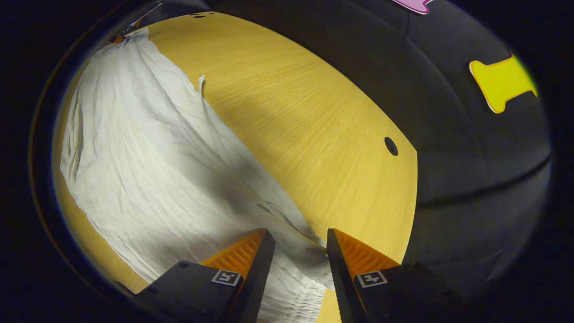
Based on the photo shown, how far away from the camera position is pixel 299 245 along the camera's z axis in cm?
15.1

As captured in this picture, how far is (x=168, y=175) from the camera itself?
135 mm

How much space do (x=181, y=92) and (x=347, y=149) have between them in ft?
0.912

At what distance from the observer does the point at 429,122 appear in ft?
1.117

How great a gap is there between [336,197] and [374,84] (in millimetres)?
373

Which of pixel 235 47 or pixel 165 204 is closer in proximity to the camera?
pixel 165 204

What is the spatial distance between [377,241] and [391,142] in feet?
0.913

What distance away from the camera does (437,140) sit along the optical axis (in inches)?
14.27

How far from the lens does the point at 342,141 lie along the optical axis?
0.910 feet

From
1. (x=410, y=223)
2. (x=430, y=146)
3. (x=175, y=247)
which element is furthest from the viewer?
(x=430, y=146)

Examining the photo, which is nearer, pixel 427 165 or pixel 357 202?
pixel 357 202

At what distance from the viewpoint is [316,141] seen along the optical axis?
251 mm

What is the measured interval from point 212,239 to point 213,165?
8.3 cm

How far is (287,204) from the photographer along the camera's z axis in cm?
17.5

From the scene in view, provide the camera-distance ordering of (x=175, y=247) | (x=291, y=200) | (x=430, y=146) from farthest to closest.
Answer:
(x=430, y=146), (x=291, y=200), (x=175, y=247)

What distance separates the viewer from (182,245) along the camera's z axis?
0.113m

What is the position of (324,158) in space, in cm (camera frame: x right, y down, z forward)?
(5.6, -0.6, 24.4)

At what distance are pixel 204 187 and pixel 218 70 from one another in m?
0.228

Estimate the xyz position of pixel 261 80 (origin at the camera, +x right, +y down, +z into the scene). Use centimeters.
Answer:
(-4.8, -16.3, 26.4)

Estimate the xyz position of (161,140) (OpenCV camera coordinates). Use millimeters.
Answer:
(-130, -24, 136)

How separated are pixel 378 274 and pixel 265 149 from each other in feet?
0.619

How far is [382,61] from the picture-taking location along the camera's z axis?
0.296 m

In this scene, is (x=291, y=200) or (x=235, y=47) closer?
(x=291, y=200)
